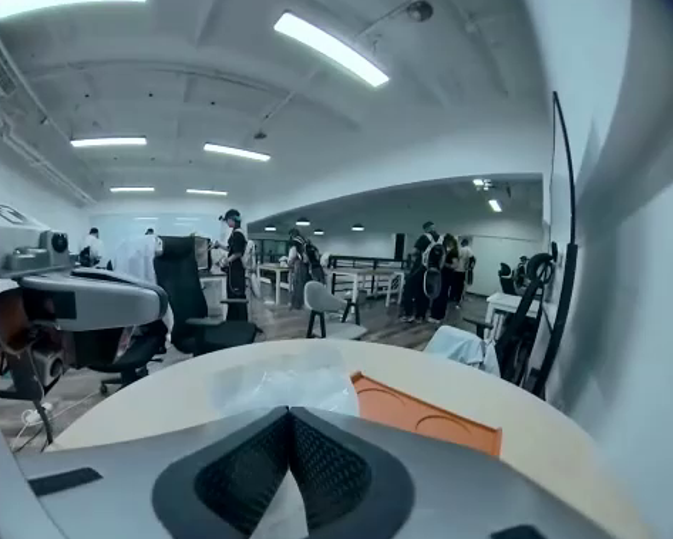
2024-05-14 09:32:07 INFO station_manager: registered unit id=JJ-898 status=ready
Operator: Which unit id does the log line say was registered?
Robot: JJ-898
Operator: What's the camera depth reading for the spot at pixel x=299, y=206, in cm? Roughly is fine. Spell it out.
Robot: Four hundred ninety-seven centimetres
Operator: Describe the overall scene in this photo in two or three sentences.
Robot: A wide-angle view shows a large indoor workspace with white walls, bright ceiling lights, tables and chairs. Several people are standing in the background, and a pale round-edged table with a few items on it is in the foreground. Parts of grey and black equipment fill the bottom and left of the view.
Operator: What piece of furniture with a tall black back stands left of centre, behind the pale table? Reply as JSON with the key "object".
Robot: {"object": "office chair"}
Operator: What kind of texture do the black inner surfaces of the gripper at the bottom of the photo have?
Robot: A bumpy, grid-like texture
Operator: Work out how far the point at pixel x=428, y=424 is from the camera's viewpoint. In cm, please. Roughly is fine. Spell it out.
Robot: Twenty-five centimetres
